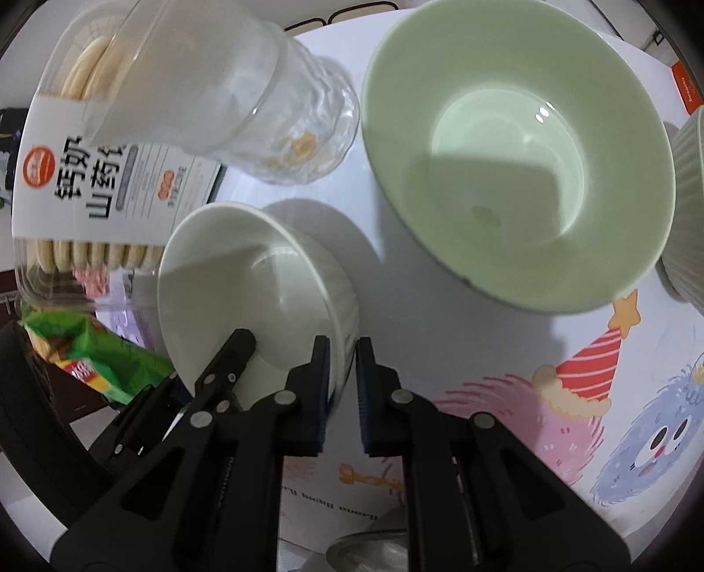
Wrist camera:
i need the depth for the tabletop at column 439, row 352
In mm, please. Answer in a sentence.
Answer:
The range from the camera to the tabletop at column 439, row 352 is 127 mm.
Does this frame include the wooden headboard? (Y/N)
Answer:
N
Do you have the green bowl in sight? (Y/N)
Answer:
Y
